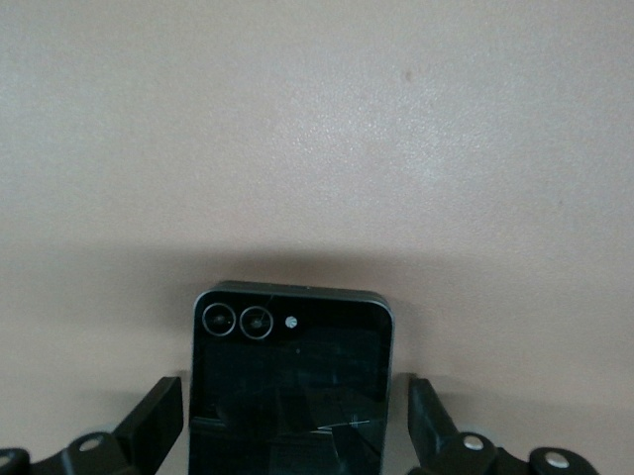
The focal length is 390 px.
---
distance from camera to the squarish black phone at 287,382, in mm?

136 mm

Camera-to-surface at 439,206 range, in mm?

142 mm

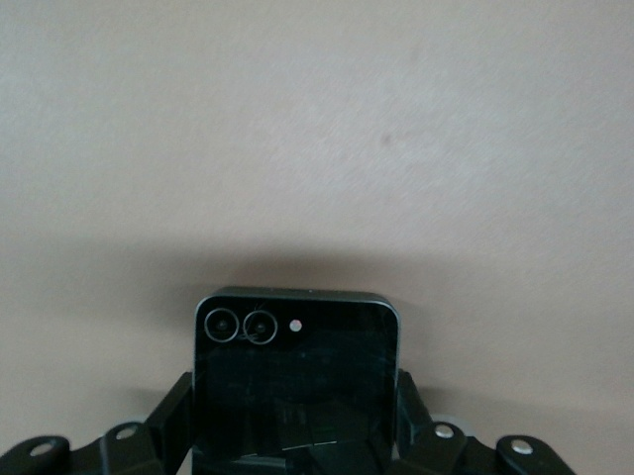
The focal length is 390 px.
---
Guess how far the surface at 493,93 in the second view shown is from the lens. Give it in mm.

139 mm

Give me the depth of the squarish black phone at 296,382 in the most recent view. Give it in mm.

131 mm

